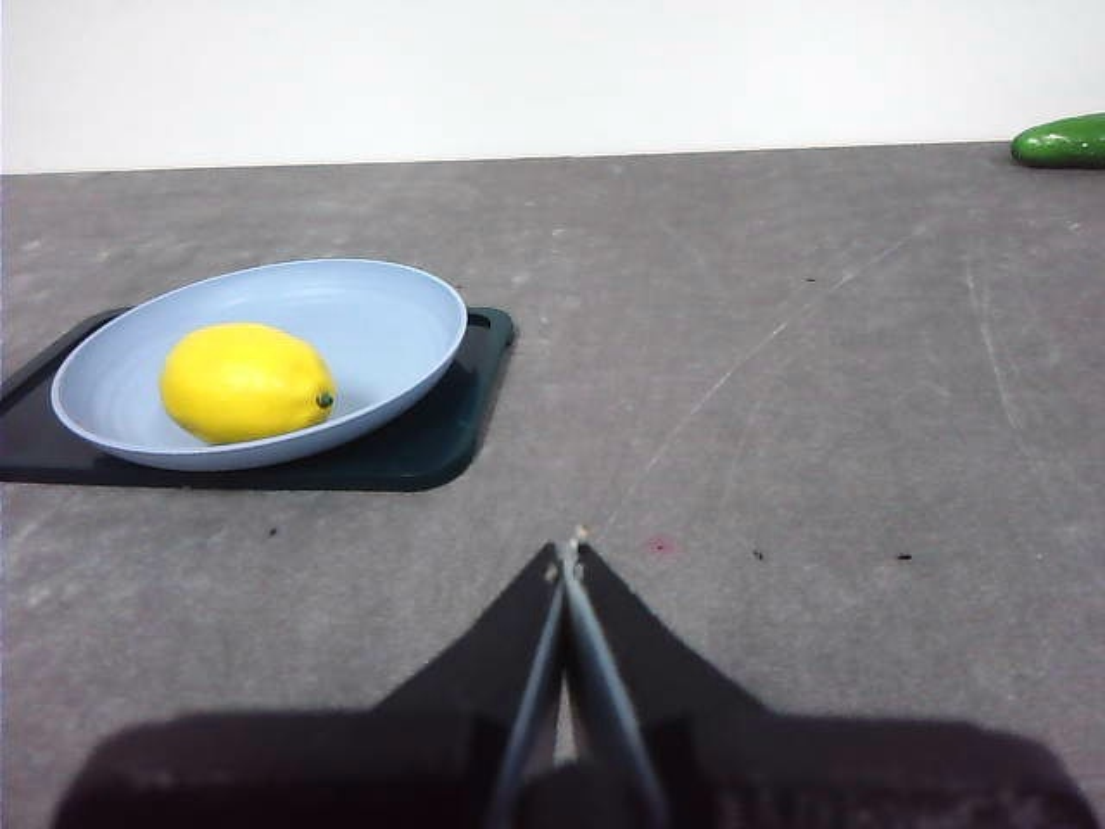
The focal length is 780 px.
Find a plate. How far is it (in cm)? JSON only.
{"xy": [382, 318], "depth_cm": 44.8}
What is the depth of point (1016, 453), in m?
0.337
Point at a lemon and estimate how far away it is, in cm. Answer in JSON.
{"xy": [247, 382], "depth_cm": 32.6}
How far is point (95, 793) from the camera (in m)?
0.053
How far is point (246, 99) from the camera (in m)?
0.746
